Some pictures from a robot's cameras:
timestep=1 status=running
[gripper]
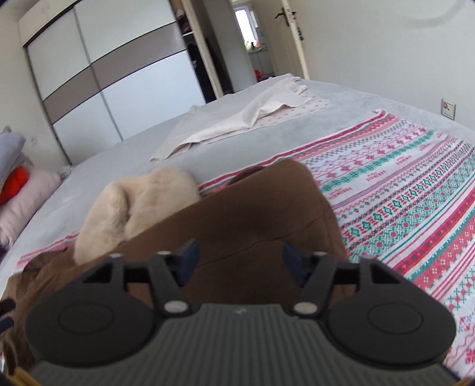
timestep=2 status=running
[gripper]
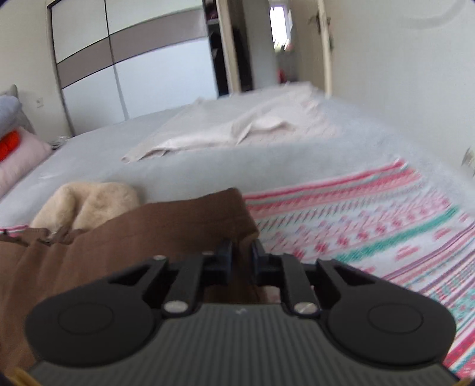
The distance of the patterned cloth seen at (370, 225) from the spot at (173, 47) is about 187.1 cm.
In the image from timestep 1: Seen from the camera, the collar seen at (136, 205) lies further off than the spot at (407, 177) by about 9.1 cm.
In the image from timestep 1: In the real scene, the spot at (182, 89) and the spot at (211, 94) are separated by 25.8 cm, point to point.
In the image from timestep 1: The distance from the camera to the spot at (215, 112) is 84.9 cm.
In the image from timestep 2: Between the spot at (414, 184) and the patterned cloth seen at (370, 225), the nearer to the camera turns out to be the patterned cloth seen at (370, 225).
